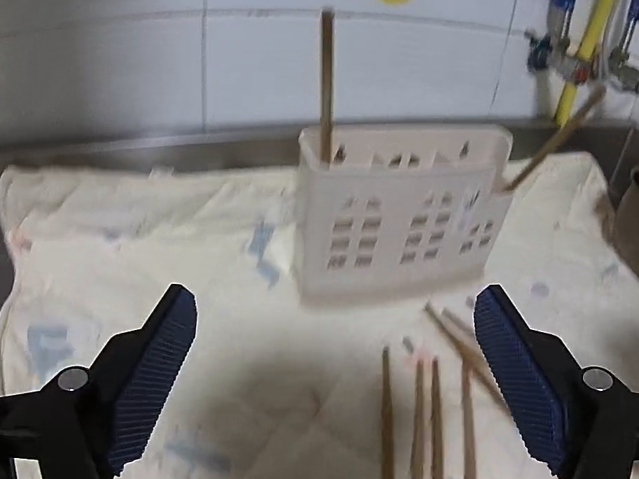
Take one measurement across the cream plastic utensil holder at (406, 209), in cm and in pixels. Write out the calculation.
Real size ~ 14.6 cm
Edge pixels: (402, 126), (404, 292)
Size in pixels = sqrt((404 - 402)**2 + (292 - 126)**2) = 166 px
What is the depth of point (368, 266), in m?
0.350
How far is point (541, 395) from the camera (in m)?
0.071
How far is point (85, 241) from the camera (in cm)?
35.4
